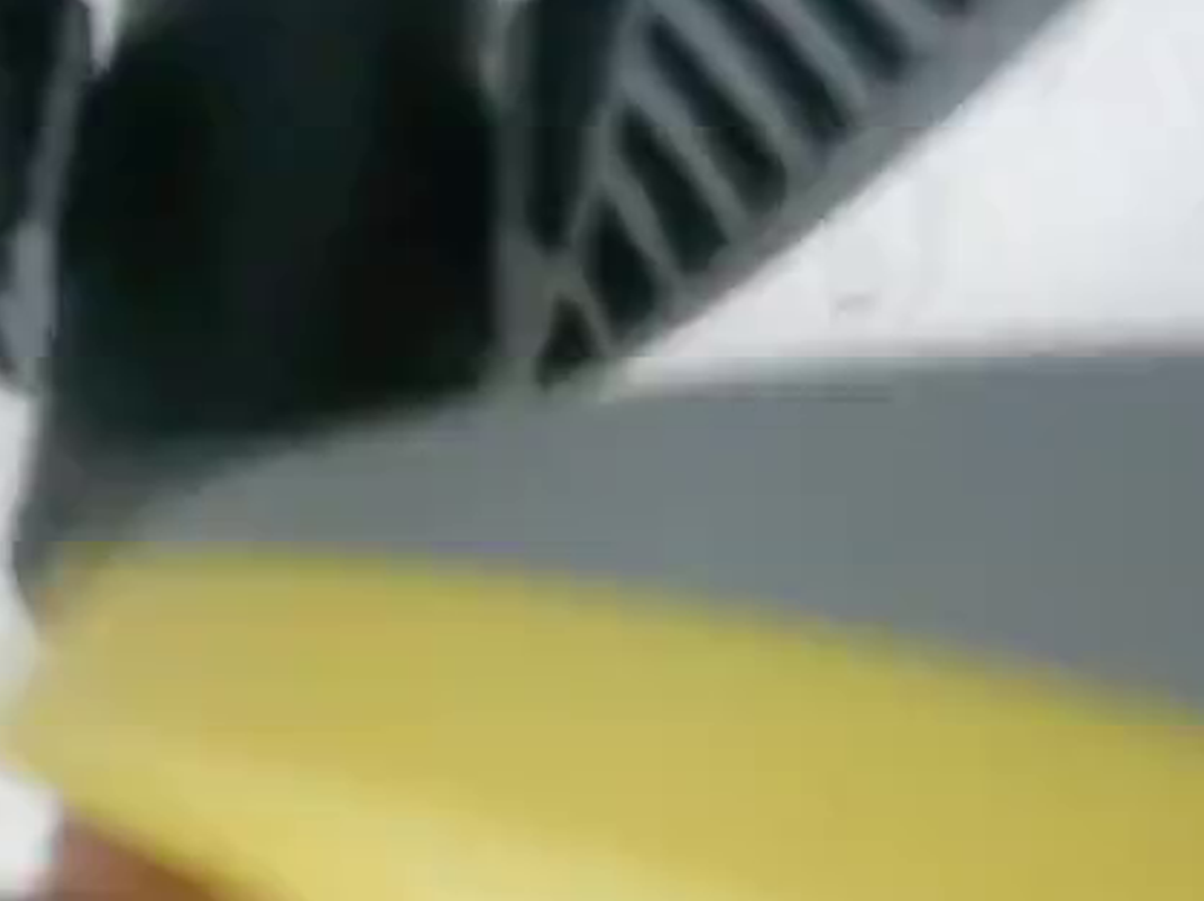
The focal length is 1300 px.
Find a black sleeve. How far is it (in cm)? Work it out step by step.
Location: (269, 142)
Edge pixels: (60, 257), (492, 267)
Apparent span = √((492 − 60)² + (267 − 257)²) = 432 px
Actual span ≈ 2.8 cm
Depth = focal length × actual span ÷ apparent span = 1300 × 2.8 ÷ 432 = 8.4 cm
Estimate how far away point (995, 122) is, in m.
0.31
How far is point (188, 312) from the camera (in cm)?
8.0
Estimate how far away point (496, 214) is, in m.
0.09
